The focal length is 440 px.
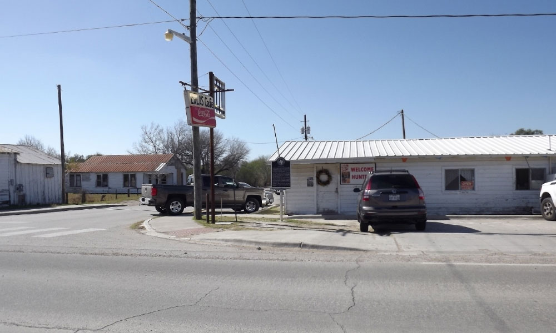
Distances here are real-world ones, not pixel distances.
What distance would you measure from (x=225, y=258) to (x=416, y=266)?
12.5ft

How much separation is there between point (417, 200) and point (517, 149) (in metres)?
8.62

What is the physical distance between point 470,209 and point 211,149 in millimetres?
10758

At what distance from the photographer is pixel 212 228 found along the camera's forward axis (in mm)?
13594

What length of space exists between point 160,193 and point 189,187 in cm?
131

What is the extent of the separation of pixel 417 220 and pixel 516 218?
5895mm

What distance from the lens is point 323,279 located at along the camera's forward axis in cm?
727

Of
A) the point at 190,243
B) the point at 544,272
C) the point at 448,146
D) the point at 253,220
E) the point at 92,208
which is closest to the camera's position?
the point at 544,272

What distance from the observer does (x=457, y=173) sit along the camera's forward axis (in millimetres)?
18172

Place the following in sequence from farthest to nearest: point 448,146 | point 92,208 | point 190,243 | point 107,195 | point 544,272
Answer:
point 107,195 → point 92,208 → point 448,146 → point 190,243 → point 544,272

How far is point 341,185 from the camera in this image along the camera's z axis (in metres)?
18.4

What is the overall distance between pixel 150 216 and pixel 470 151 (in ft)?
46.8

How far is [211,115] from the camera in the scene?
15414 mm

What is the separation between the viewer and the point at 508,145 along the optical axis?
1916 cm

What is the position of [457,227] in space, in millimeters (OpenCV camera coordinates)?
(5479, 1855, 13508)

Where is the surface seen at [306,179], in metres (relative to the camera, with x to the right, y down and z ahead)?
(1.18, 0.55, 18.62)

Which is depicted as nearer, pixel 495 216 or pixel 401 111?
pixel 495 216

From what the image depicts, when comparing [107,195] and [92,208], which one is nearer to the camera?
[92,208]

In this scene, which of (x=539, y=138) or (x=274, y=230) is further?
(x=539, y=138)

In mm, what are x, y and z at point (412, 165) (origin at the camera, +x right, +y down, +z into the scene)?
(5559, -34, 18281)

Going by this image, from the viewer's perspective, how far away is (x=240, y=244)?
11109 millimetres

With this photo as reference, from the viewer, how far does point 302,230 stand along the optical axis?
514 inches

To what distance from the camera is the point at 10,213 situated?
889 inches
